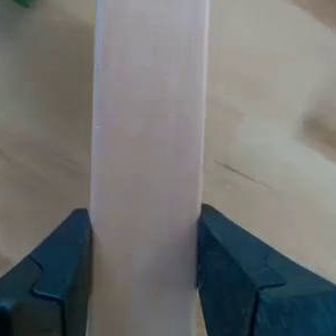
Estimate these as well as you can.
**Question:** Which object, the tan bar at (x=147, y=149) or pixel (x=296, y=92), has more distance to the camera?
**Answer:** My answer is pixel (x=296, y=92).

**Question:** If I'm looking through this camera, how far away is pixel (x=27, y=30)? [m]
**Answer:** Pixel (x=27, y=30) sits about 0.121 m away.

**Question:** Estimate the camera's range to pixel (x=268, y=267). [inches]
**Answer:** About 2.9 in.

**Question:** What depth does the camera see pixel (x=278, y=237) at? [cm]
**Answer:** Looks like 16.1 cm.

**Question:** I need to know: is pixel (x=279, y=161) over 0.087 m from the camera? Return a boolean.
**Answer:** true

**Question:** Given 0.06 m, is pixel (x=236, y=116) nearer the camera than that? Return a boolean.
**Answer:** false

